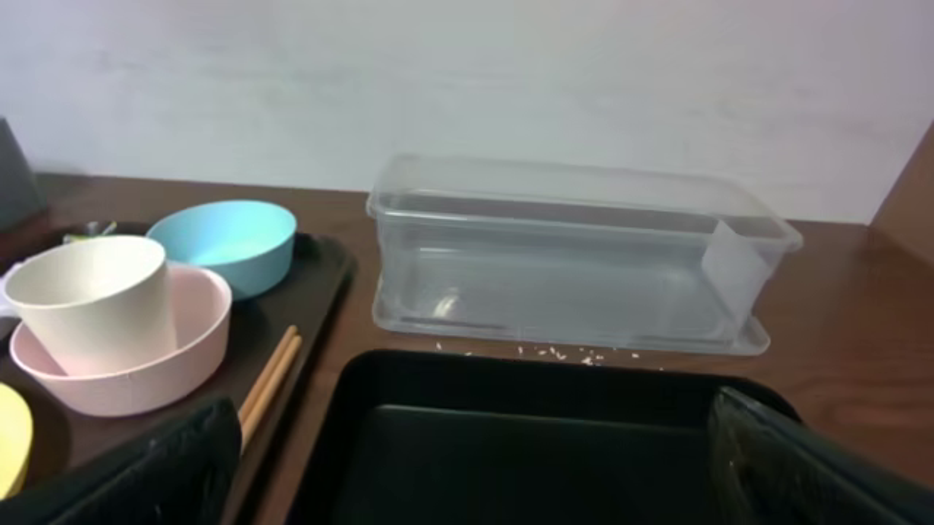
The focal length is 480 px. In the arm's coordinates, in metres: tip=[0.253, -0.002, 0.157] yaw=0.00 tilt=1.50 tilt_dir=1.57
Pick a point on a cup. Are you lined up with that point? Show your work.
Cup: at (89, 327)
Where the gripper would land if lowered vertically: below the picture
Gap right in the picture ≈ -0.201 m
Gap up in the picture ≈ 0.137 m
Picture right, in the arm's axes = (cos(yaw), sin(yaw)) = (cos(0.00), sin(0.00)) = (1.000, 0.000)
Picture up, in the arm's axes = (-sin(yaw), cos(yaw)) = (0.000, 1.000)
Move = gap right × picture right + gap up × picture up = -0.201 × (1.000, 0.000) + 0.137 × (0.000, 1.000) = (-0.201, 0.137) m
Target = tip + move = (0.253, -0.002) + (-0.201, 0.137) = (0.052, 0.135) m
Distance to move = √((-0.201)² + 0.137²) = 0.243 m
Lined up (within 0.02 m)? 0.243 ≥ 0.02, so no
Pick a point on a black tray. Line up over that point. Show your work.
Black tray: at (469, 439)
Where the gripper would land if lowered vertically: below the picture
Gap right in the picture ≈ 0.009 m
Gap up in the picture ≈ 0.137 m
Picture right, in the arm's axes = (cos(yaw), sin(yaw)) = (cos(0.00), sin(0.00)) = (1.000, 0.000)
Picture up, in the arm's axes = (-sin(yaw), cos(yaw)) = (0.000, 1.000)
Move = gap right × picture right + gap up × picture up = 0.009 × (1.000, 0.000) + 0.137 × (0.000, 1.000) = (0.009, 0.137) m
Target = tip + move = (0.253, -0.002) + (0.009, 0.137) = (0.262, 0.135) m
Distance to move = √(0.009² + 0.137²) = 0.137 m
Lined up before moving (within 0.02 m)? 0.137 ≥ 0.02, so no
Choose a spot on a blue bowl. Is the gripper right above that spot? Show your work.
Blue bowl: at (231, 235)
Where the gripper would land if lowered vertically: below the picture
Gap right in the picture ≈ -0.219 m
Gap up in the picture ≈ 0.338 m
Picture right, in the arm's axes = (cos(yaw), sin(yaw)) = (cos(0.00), sin(0.00)) = (1.000, 0.000)
Picture up, in the arm's axes = (-sin(yaw), cos(yaw)) = (0.000, 1.000)
Move = gap right × picture right + gap up × picture up = -0.219 × (1.000, 0.000) + 0.338 × (0.000, 1.000) = (-0.219, 0.338) m
Target = tip + move = (0.253, -0.002) + (-0.219, 0.338) = (0.034, 0.336) m
Distance to move = √((-0.219)² + 0.338²) = 0.403 m
Lined up (within 0.02 m)? 0.403 ≥ 0.02, so no
